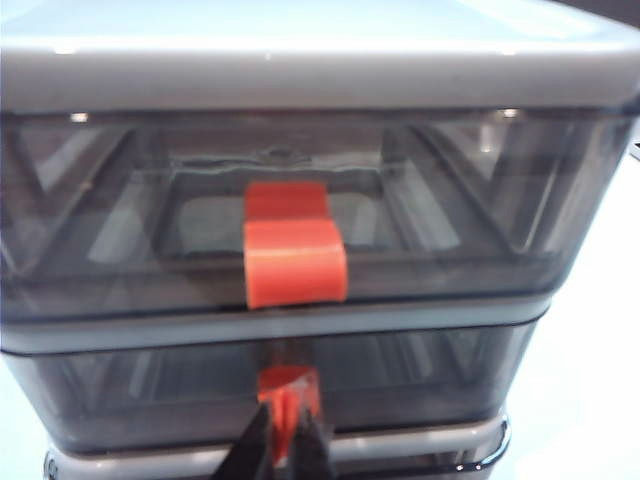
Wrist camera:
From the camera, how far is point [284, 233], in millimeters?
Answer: 82 mm
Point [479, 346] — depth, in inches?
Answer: 4.6 in
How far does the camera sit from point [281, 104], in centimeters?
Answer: 7.8 cm
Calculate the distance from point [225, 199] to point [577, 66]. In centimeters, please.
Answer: 6.8 cm
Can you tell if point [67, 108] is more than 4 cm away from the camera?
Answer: yes
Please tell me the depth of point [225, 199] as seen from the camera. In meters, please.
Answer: 0.088 m
